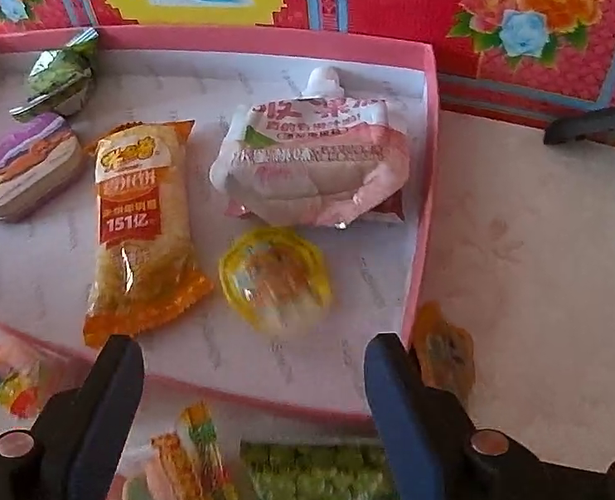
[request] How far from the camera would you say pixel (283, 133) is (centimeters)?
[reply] 18.8 centimeters
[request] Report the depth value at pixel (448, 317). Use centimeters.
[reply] 18.7 centimeters
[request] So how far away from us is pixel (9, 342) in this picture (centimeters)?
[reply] 14.8 centimeters
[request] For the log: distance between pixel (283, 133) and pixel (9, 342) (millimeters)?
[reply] 125 millimeters
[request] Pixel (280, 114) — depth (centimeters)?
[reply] 19.9 centimeters
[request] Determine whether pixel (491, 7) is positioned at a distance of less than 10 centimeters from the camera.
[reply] no
